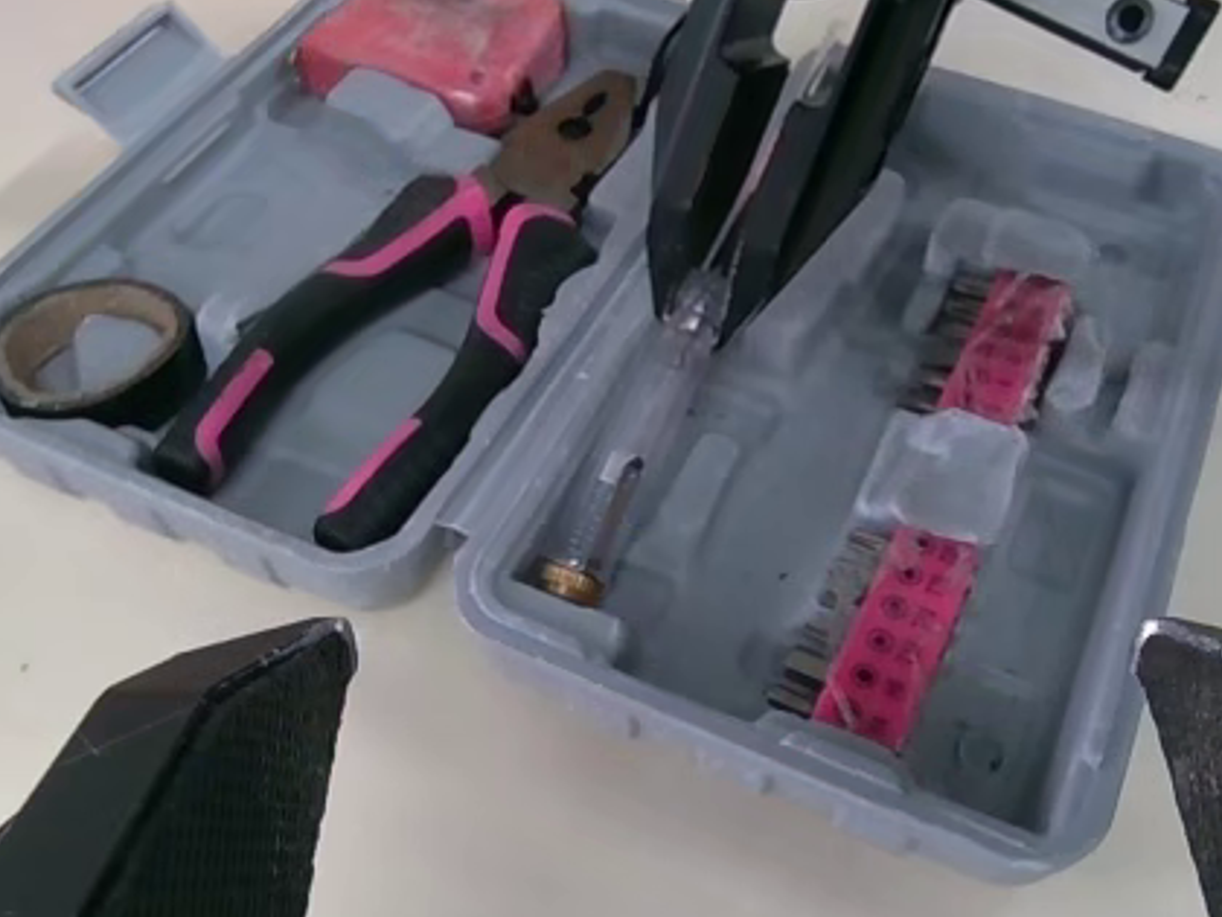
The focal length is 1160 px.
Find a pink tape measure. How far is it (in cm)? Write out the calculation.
Pixel: (461, 42)
Opposite edges: (336, 9), (563, 61)
Size in the image = sqrt((563 - 336)^2 + (61 - 9)^2) = 233 px
Real size: about 6.2 cm
Distance from the camera = focal length * real size / size in the image = 1160 * 6.2 / 233 = 30.9 cm
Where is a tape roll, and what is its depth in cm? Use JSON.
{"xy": [91, 344], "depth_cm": 24.8}
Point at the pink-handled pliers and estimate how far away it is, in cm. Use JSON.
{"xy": [481, 379], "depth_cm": 24.2}
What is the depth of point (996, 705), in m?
0.212
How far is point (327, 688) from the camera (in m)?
0.096
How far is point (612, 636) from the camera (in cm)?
20.3
